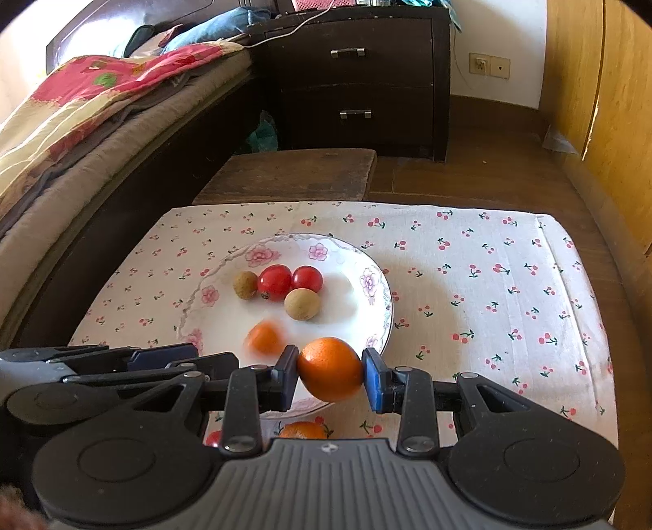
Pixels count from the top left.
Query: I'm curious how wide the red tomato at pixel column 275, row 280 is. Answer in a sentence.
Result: In reality, the red tomato at pixel column 275, row 280 is 3.1 cm wide.
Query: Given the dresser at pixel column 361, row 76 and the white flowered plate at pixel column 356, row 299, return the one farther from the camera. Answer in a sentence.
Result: Given the dresser at pixel column 361, row 76 and the white flowered plate at pixel column 356, row 299, the farther one from the lens is the dresser.
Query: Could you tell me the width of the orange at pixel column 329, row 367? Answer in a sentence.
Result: For the orange at pixel column 329, row 367, the width is 2.7 cm.
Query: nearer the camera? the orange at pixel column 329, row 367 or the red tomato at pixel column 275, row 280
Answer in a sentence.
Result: Between the orange at pixel column 329, row 367 and the red tomato at pixel column 275, row 280, the one that comes first in depth is the orange.
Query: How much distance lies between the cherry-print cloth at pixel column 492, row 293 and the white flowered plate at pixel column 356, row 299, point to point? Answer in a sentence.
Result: The vector from the cherry-print cloth at pixel column 492, row 293 to the white flowered plate at pixel column 356, row 299 has a length of 13.1 cm.
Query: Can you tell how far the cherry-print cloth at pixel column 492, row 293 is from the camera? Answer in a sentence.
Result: In this image, the depth of the cherry-print cloth at pixel column 492, row 293 is roughly 25.8 cm.
